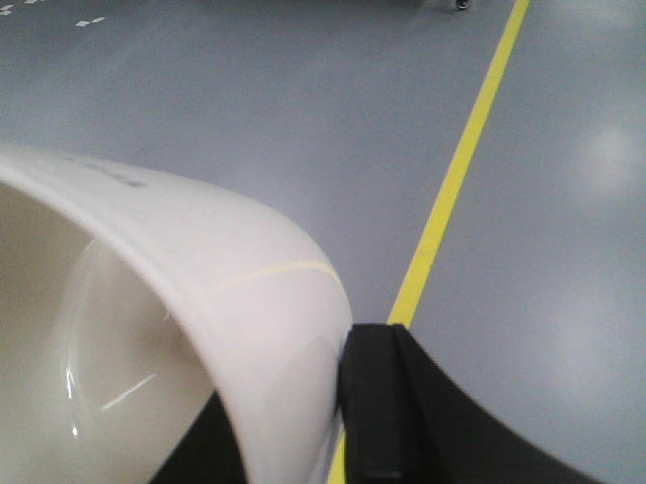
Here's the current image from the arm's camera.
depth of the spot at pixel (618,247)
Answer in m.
approx. 1.31 meters

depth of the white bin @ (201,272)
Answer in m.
approx. 0.09 meters

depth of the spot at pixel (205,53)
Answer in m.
approx. 2.27 meters

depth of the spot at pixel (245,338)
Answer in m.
approx. 0.09 meters

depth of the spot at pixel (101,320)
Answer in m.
approx. 0.17 meters

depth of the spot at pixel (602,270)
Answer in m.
approx. 1.27 meters

